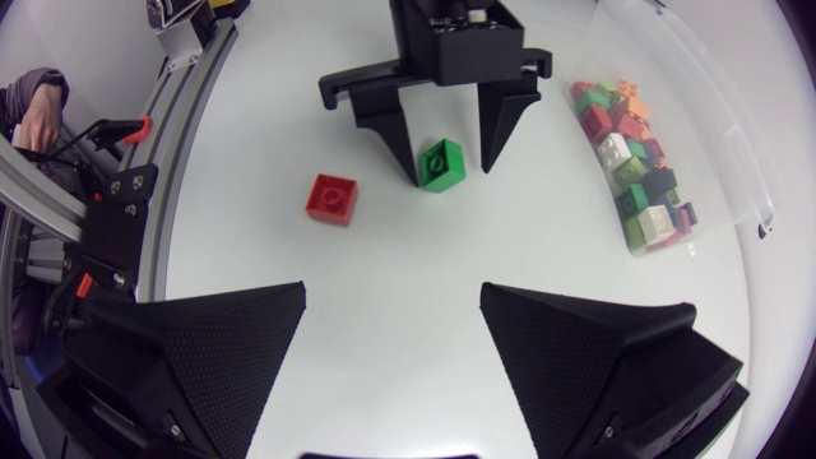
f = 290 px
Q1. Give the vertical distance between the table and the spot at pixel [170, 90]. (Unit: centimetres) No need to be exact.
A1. 4 cm.

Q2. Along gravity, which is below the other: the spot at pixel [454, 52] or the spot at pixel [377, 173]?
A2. The spot at pixel [377, 173].

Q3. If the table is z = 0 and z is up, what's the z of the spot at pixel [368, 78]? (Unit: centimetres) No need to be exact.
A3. 9 cm.

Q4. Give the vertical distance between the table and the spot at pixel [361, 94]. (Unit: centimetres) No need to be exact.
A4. 9 cm.

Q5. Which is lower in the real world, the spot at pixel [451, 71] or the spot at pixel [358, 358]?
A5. The spot at pixel [358, 358].

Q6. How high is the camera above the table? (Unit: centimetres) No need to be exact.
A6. 22 cm.

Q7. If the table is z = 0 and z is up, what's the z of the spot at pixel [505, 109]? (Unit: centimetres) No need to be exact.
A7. 8 cm.

